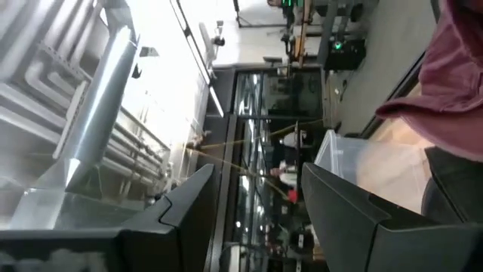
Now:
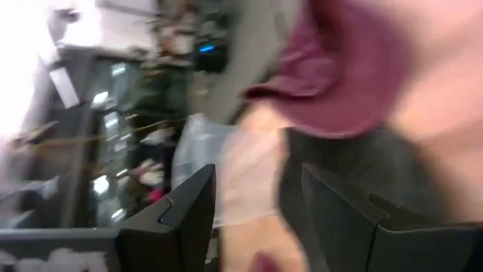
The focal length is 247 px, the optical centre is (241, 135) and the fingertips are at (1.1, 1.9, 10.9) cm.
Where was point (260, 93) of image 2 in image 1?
[400, 109]
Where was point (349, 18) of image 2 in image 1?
out of view
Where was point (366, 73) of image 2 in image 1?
out of view
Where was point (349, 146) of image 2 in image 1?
out of view
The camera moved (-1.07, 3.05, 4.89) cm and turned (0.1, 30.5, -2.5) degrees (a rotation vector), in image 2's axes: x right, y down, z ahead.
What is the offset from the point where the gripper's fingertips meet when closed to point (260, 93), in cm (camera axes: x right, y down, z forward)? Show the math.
Match in image 1: (400, 109)
Lens distortion: small
Corrected for the turn = (400, 109) rotated by (-0.1, -30.5, 2.5) degrees = (252, 117)
Shift in y = 117 - 93 = 24 px
Pixels from centre = 117 - 135 = -18 px
Depth = (focal length × move down - pixels from centre × move ahead) / shift = (247 × 3.05 - (-18) × 4.89) / 24 = (753.35 - (-88.02)) / 24 = 841.37 / 24 = 35.1 cm
Right of the camera = (x - centre x) × depth / focal length = (260 - 241) × 35.1 / 247 = 2.7 cm
Down from the camera = (y - centre y) × depth / focal length = (93 - 135) × 35.1 / 247 = -6.0 cm
From the fingertips = (right, down, depth) - fingertips = (2.7, -6.0, 35.1) - (1.1, 1.9, 10.9) = (1.6, -7.9, 24.2) cm
If I closed now, would that point be between the fingertips? no
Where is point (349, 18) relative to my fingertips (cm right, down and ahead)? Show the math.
Match in image 1: out of view, so can't triangulate
Depth ≈ 28.8 cm
Right of the camera ≈ 12.7 cm
Down from the camera ≈ -13.8 cm
From the fingertips = (right, down, depth) - fingertips = (12.7, -13.8, 28.8) - (1.1, 1.9, 10.9) = (11.6, -15.7, 17.9) cm
If I closed now, would that point be between the fingertips? no
